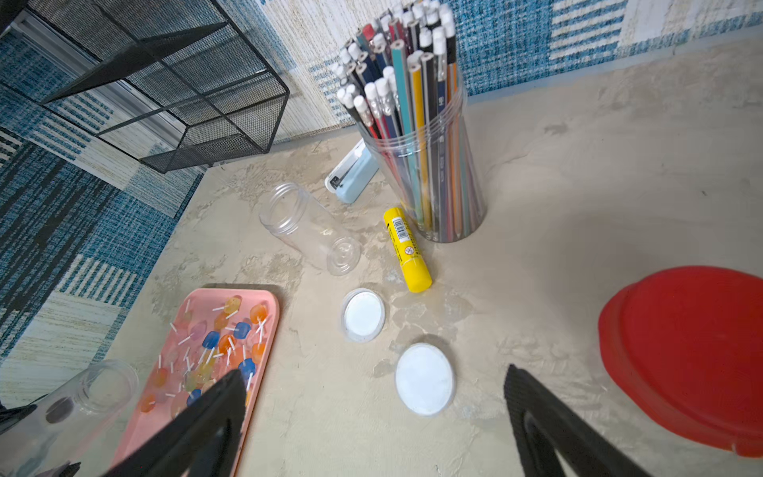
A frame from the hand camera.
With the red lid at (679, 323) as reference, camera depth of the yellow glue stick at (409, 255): farther.
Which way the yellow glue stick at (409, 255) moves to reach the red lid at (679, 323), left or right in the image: right.
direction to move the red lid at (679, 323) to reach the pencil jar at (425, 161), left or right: left
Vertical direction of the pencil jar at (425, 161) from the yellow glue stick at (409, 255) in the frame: up
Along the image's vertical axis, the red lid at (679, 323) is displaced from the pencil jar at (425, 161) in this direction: down.
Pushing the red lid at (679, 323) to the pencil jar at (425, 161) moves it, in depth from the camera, farther
